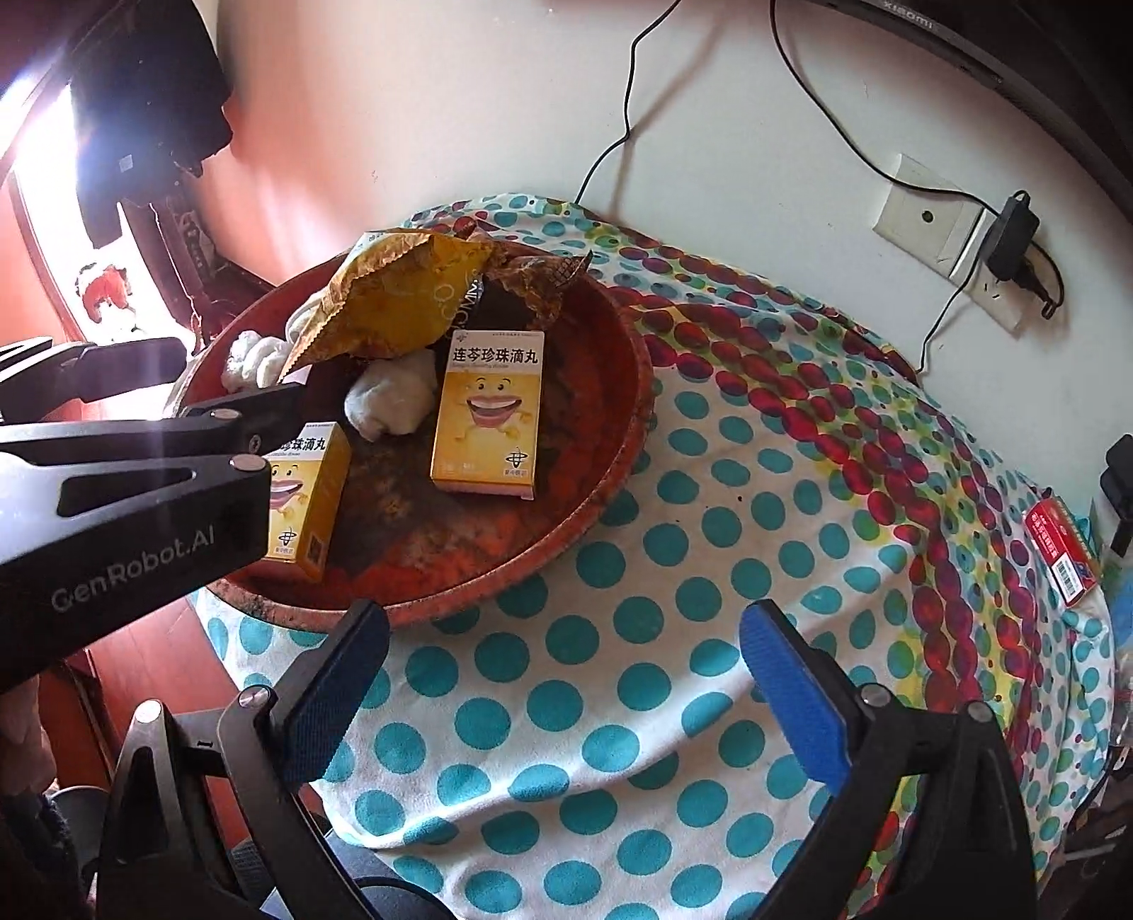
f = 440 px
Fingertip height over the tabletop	75 mm
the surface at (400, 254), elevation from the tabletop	114 mm
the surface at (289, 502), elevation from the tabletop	31 mm
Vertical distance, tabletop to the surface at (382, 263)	110 mm
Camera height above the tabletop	204 mm
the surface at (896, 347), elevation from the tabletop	20 mm
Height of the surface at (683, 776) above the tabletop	0 mm
